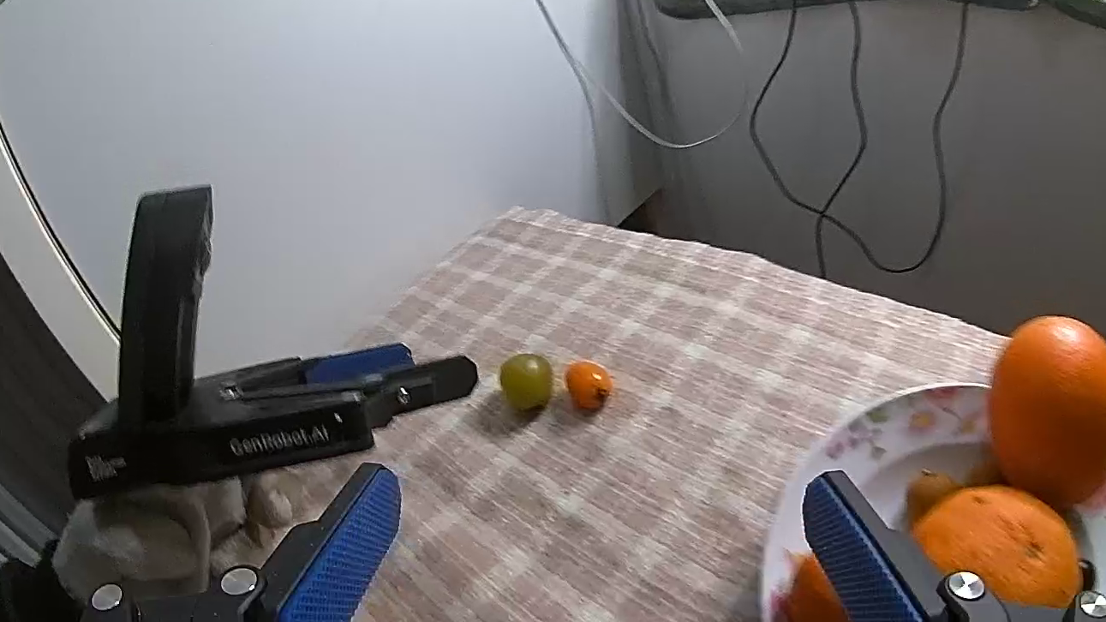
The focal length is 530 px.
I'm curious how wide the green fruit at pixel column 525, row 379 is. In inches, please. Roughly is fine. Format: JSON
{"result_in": 1}

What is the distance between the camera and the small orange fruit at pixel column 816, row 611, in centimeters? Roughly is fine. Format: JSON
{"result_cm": 14}

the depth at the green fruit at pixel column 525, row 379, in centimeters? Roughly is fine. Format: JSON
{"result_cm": 29}

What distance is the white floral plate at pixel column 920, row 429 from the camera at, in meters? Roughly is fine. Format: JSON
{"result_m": 0.20}

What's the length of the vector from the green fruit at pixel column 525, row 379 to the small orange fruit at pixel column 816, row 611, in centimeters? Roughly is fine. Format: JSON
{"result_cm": 20}

